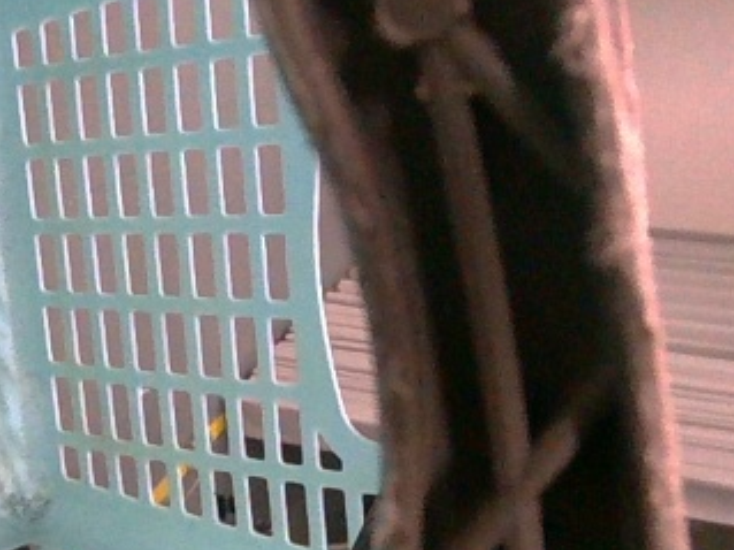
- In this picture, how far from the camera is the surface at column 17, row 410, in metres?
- 0.352 metres.
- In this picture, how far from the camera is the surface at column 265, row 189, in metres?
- 0.297 metres.
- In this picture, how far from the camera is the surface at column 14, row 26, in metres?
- 0.316 metres.
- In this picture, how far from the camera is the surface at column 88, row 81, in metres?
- 0.320 metres.
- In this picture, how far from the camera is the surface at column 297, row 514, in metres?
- 0.299 metres.
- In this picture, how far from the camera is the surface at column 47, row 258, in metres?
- 0.344 metres.
